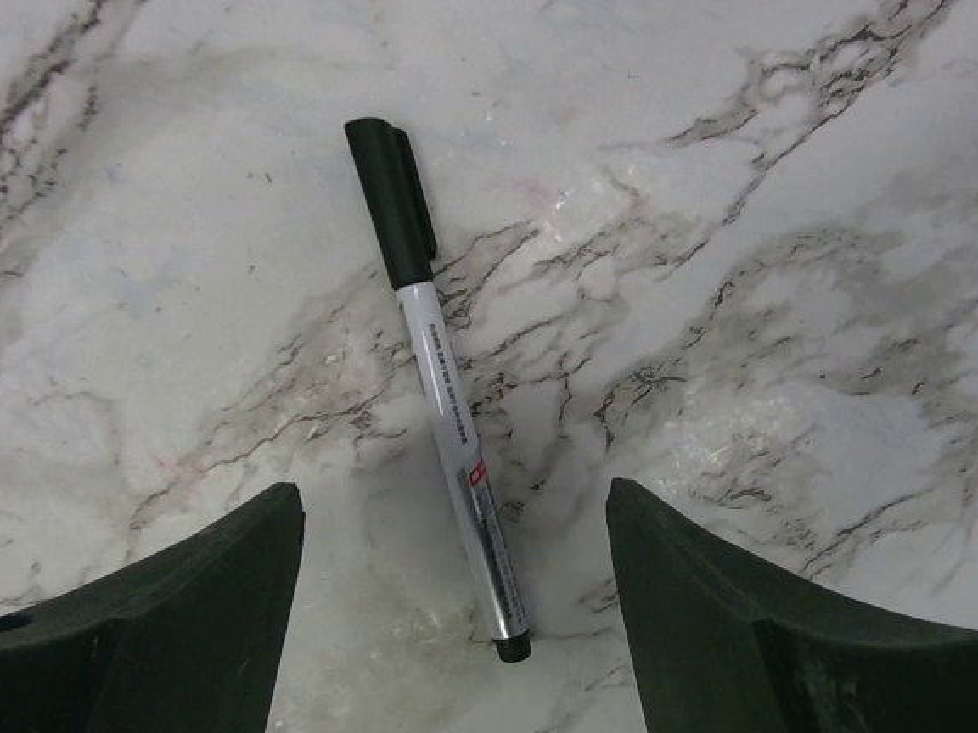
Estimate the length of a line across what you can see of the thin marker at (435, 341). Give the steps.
Real size ≈ 14.1 cm
Edges: (372, 119), (526, 658)
Apparent size = √((526 - 372)² + (658 - 119)²) = 561 px
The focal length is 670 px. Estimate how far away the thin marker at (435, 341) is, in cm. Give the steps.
Distance = focal length × real size / apparent size = 670 × 14.1 / 561 = 16.8 cm
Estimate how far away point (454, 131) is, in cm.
16.9
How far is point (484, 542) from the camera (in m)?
0.171
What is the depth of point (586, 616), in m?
0.179
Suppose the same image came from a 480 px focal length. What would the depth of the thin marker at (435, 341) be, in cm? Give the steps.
Distance = focal length × real size / apparent size = 480 × 14.1 / 561 = 12.1 cm
